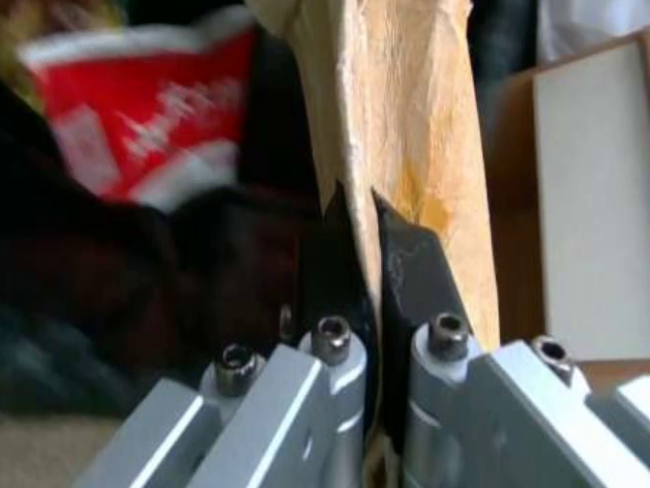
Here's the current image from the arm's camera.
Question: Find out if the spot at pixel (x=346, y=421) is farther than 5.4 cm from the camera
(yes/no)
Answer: yes

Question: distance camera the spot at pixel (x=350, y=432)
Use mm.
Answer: Looks like 92 mm.

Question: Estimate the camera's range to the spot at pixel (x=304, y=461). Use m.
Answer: That's 0.078 m.

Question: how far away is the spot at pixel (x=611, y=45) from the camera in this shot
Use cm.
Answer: Roughly 72.2 cm.

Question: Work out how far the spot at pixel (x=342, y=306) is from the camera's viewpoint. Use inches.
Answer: Somewhere near 3.9 in.

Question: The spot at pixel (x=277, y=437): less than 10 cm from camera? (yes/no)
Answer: yes

